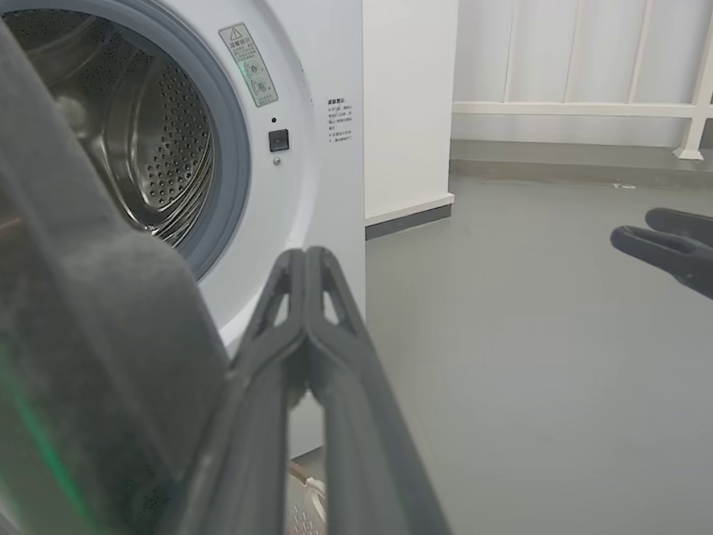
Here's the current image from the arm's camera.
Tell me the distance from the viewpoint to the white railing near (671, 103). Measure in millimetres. 1452 millimetres
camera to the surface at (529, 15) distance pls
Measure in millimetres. 1475 millimetres
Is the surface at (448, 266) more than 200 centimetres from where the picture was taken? no
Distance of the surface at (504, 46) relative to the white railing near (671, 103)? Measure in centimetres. 52 centimetres
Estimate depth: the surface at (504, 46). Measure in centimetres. 156 centimetres
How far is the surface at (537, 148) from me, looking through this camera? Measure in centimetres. 169 centimetres
